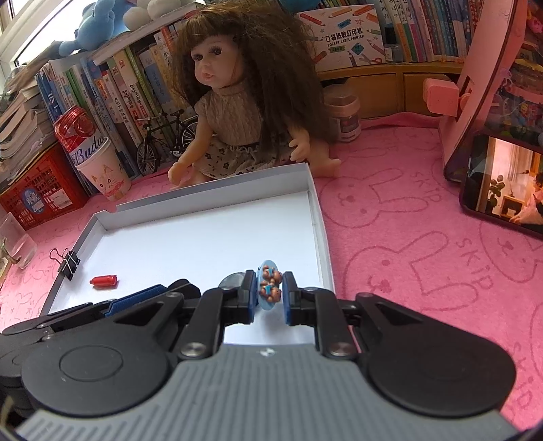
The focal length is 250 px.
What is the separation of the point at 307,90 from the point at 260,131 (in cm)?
7.6

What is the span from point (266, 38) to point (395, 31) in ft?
0.735

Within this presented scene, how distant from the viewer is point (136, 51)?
317mm

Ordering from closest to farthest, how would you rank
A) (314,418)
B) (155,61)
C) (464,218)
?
1. (314,418)
2. (464,218)
3. (155,61)

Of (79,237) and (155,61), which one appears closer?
(79,237)

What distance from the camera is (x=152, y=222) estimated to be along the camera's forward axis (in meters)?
0.299

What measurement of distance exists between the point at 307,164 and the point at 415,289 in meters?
0.167

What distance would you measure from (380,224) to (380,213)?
0.047ft

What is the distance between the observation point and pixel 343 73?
31.2cm

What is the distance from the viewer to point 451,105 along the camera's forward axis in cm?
19.8

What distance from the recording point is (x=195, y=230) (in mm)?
265

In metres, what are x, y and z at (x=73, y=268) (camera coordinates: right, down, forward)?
(-0.246, 0.066, 0.245)

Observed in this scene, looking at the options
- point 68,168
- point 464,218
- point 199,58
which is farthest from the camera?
point 68,168

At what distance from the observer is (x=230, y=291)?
9.9 centimetres

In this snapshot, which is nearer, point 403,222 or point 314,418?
point 314,418

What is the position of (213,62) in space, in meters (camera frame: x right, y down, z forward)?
(-0.059, -0.166, 0.235)

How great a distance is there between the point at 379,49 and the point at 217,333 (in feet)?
1.307

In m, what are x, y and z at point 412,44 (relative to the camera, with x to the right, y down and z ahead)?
(0.224, -0.266, 0.278)

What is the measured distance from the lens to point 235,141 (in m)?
0.313

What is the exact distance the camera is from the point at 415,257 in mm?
177

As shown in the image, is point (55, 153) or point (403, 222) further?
point (55, 153)

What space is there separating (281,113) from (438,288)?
0.235 m

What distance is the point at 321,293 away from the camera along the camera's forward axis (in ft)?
0.311
